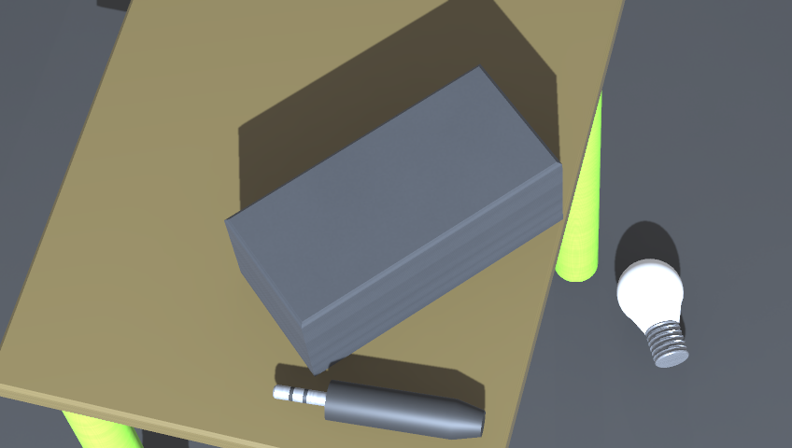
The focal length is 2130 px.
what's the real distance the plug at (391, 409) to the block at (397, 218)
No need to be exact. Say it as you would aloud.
five centimetres
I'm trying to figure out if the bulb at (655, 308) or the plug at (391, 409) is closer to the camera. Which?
the plug
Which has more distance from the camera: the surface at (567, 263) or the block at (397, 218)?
the surface at (567, 263)
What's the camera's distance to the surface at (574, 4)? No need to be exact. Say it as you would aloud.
fifty-eight centimetres
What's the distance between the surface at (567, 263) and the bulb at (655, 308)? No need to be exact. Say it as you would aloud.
three centimetres
